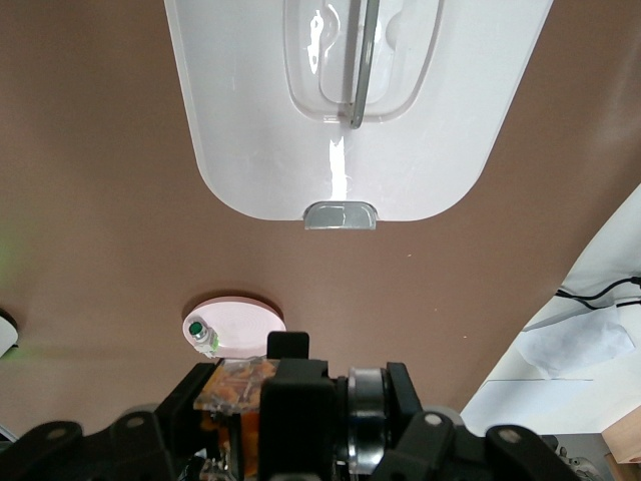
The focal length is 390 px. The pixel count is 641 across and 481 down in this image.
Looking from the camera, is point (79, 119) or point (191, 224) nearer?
point (79, 119)

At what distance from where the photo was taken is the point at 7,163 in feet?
1.51

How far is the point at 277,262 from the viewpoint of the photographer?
1.986 feet

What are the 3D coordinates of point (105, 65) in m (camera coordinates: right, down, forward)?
(-0.221, -0.181, 0.390)

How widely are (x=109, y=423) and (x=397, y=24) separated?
1132mm

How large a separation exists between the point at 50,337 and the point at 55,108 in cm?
48.6

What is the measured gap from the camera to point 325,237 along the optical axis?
1.889 ft

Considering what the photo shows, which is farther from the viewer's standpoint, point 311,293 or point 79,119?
point 311,293

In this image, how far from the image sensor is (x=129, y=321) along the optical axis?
0.69m

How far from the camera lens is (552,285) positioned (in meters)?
0.69

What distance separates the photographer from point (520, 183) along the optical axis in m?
0.53

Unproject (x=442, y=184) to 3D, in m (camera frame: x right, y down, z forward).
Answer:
(0.101, -0.051, 0.330)

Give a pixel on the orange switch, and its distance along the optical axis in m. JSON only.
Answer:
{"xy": [235, 406], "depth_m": 0.123}

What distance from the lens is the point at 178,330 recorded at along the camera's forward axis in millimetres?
720

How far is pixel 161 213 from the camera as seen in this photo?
0.53m

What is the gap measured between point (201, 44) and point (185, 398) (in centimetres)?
21.4

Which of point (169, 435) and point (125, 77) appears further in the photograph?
point (125, 77)

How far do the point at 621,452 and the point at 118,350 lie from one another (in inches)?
56.54
